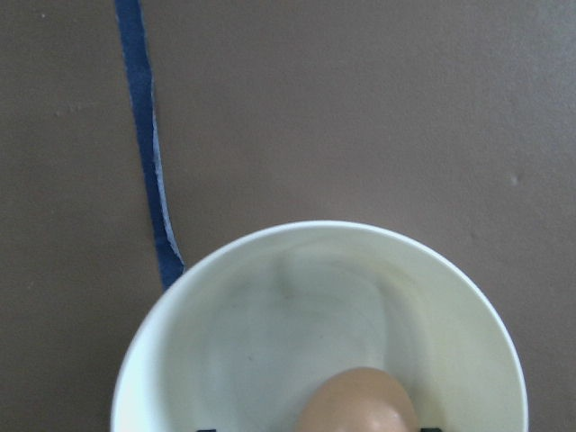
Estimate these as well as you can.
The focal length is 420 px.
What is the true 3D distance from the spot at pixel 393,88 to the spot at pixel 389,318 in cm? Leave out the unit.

9.1

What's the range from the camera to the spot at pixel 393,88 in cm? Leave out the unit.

16.7

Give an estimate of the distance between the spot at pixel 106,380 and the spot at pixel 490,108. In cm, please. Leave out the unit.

18.8

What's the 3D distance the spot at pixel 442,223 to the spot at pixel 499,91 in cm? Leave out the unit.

5.8

